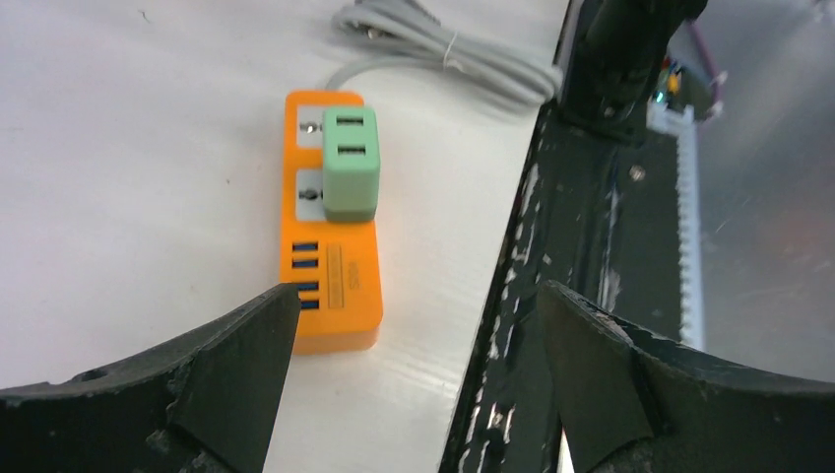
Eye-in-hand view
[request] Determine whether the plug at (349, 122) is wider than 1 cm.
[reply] Yes
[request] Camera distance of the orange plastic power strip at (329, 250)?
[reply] 21.4 cm
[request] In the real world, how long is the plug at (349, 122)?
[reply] 5.7 cm
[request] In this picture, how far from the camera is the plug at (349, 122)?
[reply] 20.3 cm
